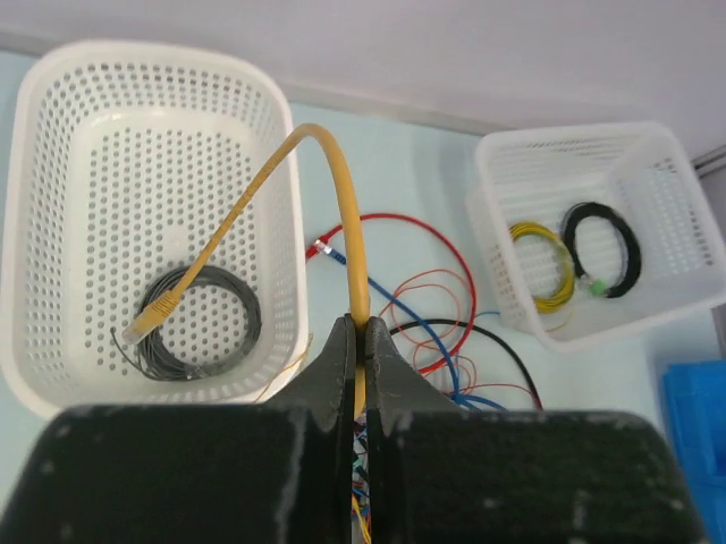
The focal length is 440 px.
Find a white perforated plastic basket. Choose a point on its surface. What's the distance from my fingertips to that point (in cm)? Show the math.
Where the fingertips would meet: pixel (361, 328), depth ≈ 14.9 cm
White perforated plastic basket: pixel (631, 167), depth ≈ 66.8 cm
Ahead = object depth - fingertip depth = 66.8 - 14.9 = 51.9 cm
Right of the fingertips ≈ 40.4 cm
Down from the fingertips ≈ -18.2 cm
Distance = √(ahead² + right² + down²) = √(51.9² + 40.4² + (-18.2)²) = 68.2 cm
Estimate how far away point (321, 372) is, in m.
0.096
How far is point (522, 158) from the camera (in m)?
0.574
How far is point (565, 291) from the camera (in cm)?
59.8
